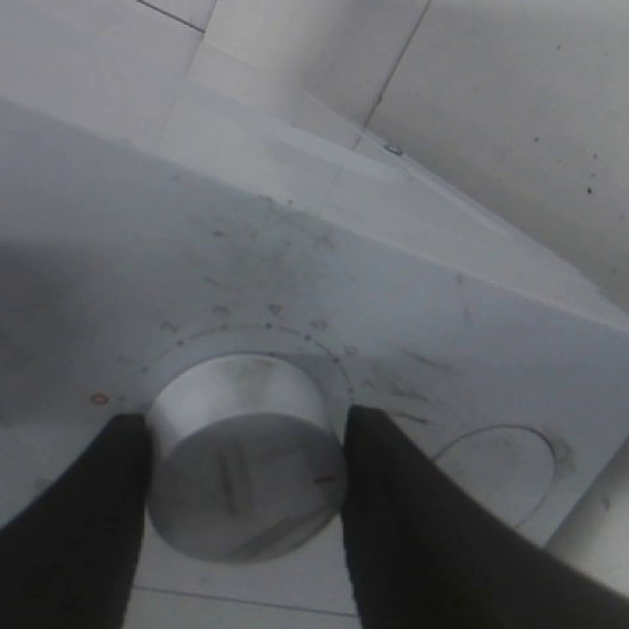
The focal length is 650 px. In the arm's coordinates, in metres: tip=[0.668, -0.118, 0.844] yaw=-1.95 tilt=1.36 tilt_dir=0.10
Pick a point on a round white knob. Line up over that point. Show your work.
Round white knob: at (241, 434)
Where the gripper would land: (241, 459)
Offset right in the picture ≈ 0.010 m
Offset up in the picture ≈ -0.001 m
Picture right, in the arm's axes = (cos(yaw), sin(yaw)) = (cos(-1.95), sin(-1.95)) = (-0.370, -0.929)
Picture up, in the arm's axes = (-sin(yaw), cos(yaw)) = (0.929, -0.370)
Move = offset right × picture right + offset up × picture up = 0.010 × (-0.370, -0.929) + (-0.001) × (0.929, -0.370) = (-0.005, -0.009) m
Goal = tip + move = (0.668, -0.118) + (-0.005, -0.009) = (0.663, -0.127) m
Length of the move = √((-0.005)² + (-0.009)²) = 0.010 m
Lined up already (within 0.02 m)? 0.010 < 0.02, so yes
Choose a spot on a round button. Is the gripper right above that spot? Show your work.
Round button: at (497, 478)
Where the gripper would land: (241, 459)
Offset right in the picture ≈ -0.004 m
Offset up in the picture ≈ 0.009 m (as if seen from straight overhead; perspective puts the point's pixel below the landing spot)
Picture right, in the arm's axes = (cos(yaw), sin(yaw)) = (cos(-1.95), sin(-1.95)) = (-0.370, -0.929)
Picture up, in the arm's axes = (-sin(yaw), cos(yaw)) = (0.929, -0.370)
Move = offset right × picture right + offset up × picture up = -0.004 × (-0.370, -0.929) + 0.009 × (0.929, -0.370) = (0.010, 0.000) m
Goal = tip + move = (0.668, -0.118) + (0.010, 0.000) = (0.678, -0.118) m
Length of the move = √(0.010² + 0.000²) = 0.010 m
Lined up (within 0.02 m)? 0.010 < 0.02, so yes
